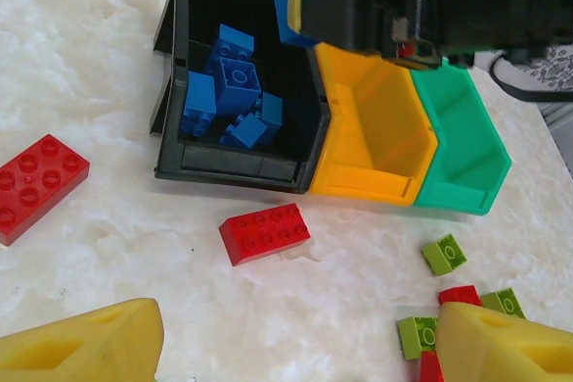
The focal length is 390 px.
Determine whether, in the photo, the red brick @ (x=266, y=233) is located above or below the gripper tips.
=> above
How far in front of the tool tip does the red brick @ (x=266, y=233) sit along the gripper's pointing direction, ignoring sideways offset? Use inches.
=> 6.8 inches
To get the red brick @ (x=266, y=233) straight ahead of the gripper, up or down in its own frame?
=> down
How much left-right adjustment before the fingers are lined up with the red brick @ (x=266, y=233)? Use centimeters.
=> left: 2.5 centimeters
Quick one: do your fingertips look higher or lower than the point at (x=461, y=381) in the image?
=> higher
